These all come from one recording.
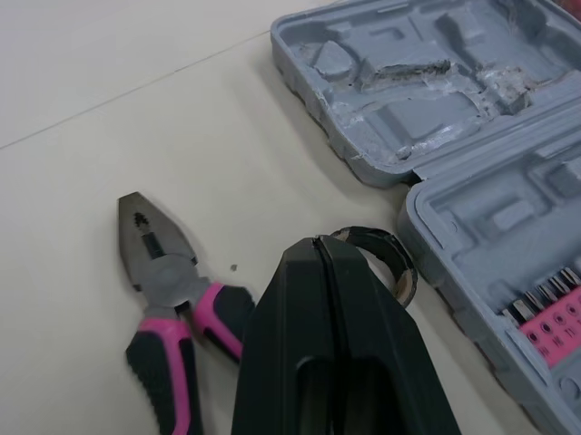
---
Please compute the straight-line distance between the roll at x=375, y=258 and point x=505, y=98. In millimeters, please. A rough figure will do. 147 mm
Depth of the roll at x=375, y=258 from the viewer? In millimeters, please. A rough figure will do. 166 mm
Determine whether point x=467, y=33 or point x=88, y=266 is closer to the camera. point x=88, y=266
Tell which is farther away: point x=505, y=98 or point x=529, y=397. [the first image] point x=505, y=98
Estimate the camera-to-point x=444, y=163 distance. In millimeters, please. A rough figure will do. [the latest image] 176 mm
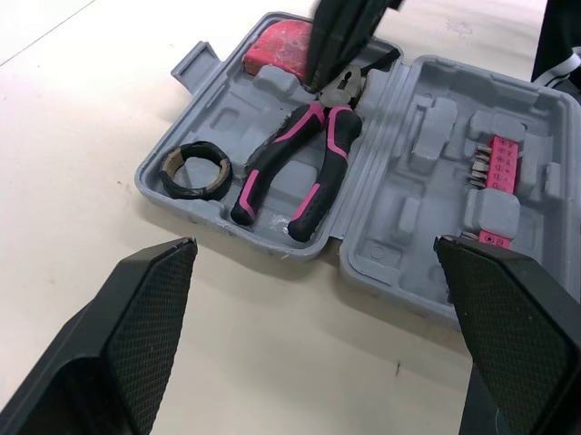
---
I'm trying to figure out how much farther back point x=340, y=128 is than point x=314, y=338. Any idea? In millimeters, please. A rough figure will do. 46 mm
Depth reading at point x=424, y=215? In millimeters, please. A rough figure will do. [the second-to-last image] 158 mm
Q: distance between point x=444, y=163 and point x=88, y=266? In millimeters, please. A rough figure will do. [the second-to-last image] 173 mm
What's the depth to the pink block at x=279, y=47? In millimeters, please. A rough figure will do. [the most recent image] 276 mm
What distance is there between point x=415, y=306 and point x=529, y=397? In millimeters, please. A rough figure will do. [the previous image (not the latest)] 51 mm
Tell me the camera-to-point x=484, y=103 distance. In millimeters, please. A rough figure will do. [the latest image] 260 mm
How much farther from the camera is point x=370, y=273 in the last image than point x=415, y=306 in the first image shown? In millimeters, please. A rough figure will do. 24 mm
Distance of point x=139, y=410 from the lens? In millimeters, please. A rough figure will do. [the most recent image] 66 mm
